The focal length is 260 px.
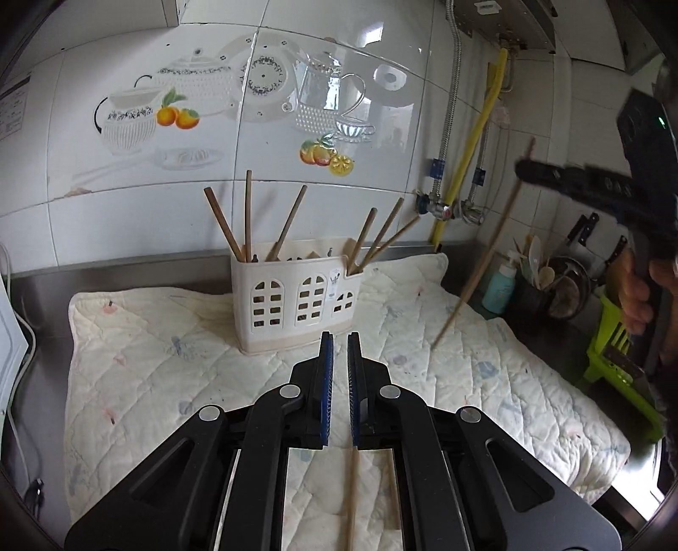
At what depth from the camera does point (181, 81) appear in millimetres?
230

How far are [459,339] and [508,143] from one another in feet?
1.811

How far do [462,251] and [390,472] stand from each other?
0.585 m

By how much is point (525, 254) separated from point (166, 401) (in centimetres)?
75.3

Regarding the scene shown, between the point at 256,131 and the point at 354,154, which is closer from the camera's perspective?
the point at 256,131

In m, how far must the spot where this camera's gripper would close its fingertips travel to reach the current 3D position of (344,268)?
0.235

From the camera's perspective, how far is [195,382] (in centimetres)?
27.1

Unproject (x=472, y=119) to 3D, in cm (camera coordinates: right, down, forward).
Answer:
(32.0, -37.9, 49.8)

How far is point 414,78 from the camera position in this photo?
387mm

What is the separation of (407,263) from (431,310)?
112 mm

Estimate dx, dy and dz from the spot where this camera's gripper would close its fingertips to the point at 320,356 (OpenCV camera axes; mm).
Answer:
(-8, -2, -31)

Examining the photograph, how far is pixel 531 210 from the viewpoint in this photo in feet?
1.749

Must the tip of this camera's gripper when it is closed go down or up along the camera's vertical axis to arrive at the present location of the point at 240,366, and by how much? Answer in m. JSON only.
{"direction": "down", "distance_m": 0.089}

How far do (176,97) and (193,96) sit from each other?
2.5 centimetres

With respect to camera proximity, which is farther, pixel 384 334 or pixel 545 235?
pixel 545 235

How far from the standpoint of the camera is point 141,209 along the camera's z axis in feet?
0.939

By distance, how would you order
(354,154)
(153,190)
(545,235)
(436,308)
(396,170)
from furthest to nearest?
(545,235) → (436,308) → (396,170) → (354,154) → (153,190)

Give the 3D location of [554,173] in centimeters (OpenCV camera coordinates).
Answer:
(16.2, -7.7, 13.8)

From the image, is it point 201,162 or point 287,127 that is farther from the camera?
point 287,127

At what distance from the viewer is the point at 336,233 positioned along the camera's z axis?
0.472 metres

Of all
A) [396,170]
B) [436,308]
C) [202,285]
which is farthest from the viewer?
[436,308]

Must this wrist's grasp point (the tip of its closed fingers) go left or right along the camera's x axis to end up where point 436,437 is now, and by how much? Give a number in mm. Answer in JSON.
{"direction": "right", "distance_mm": 26}

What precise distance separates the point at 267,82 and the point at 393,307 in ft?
1.526

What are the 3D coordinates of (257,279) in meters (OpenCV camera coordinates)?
(-0.099, 0.006, 0.297)

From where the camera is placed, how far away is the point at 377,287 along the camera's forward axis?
523mm

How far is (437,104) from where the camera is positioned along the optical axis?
1.432 feet

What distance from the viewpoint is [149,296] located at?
31.1 centimetres
